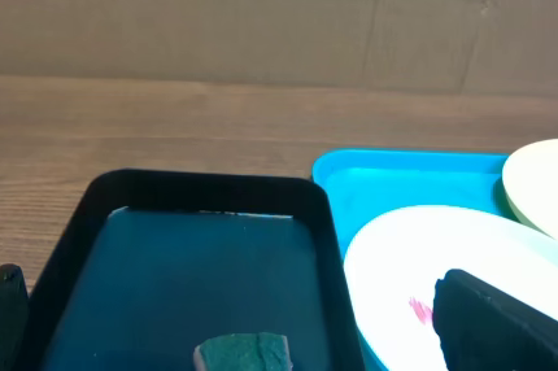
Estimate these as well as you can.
- Does the TCP fall short of the green sponge after 20 centimeters along its heading?
a. Yes
b. No
- b
- how far left-right is the green sponge relative to the hand
(in cm)
- 0.3 centimeters to the right
- Left or right of the gripper: the black tray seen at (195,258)?
a. right
b. left
- b
- How much does the wrist need to advance for the fingertips to be even with the black tray?
a. 17.7 centimeters
b. 68.7 centimeters
c. 34.9 centimeters
d. 9.0 centimeters
- a
- Gripper-frame vertical error to the green sponge?
a. 13.1 centimeters up
b. 13.1 centimeters down
- b
